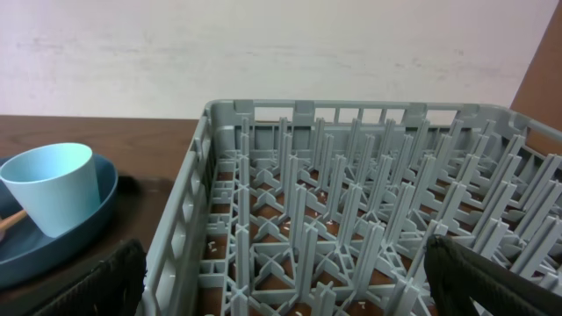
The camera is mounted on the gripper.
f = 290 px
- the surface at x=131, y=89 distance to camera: 57.0 cm
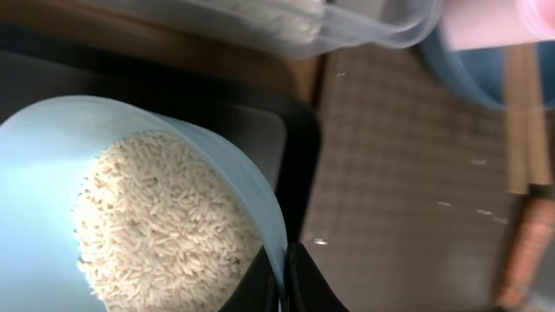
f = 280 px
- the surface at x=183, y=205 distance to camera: 11.6 cm
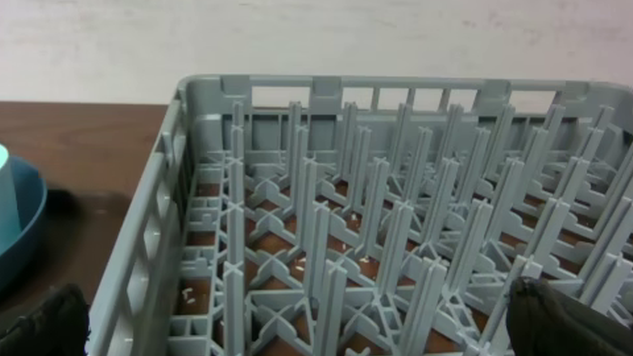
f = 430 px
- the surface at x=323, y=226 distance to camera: 27.7 cm
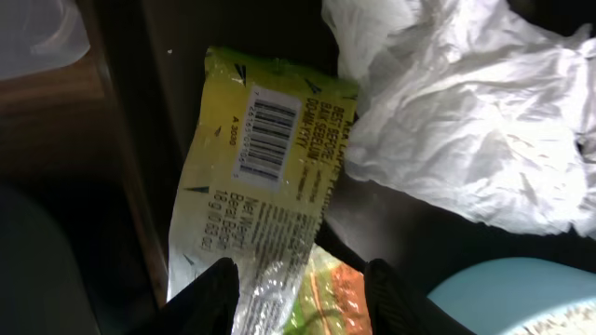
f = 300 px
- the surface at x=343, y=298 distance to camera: 12.1 cm
